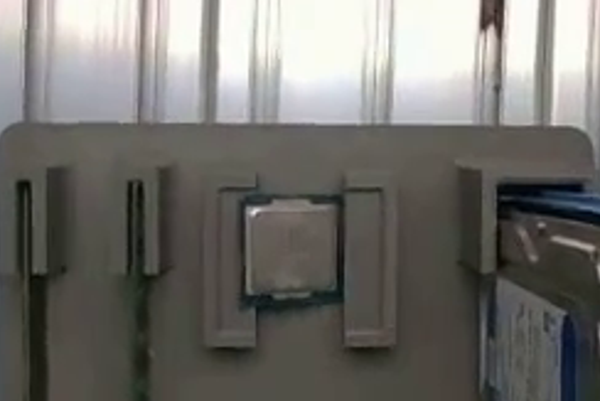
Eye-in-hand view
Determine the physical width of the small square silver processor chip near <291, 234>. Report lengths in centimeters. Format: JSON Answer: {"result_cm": 3.2}
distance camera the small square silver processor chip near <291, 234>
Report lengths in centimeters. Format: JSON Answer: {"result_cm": 33.0}
